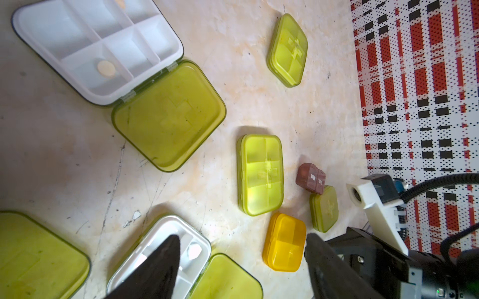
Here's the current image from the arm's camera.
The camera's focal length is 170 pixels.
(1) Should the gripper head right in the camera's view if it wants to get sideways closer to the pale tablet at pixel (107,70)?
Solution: no
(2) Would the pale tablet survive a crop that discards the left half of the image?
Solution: no
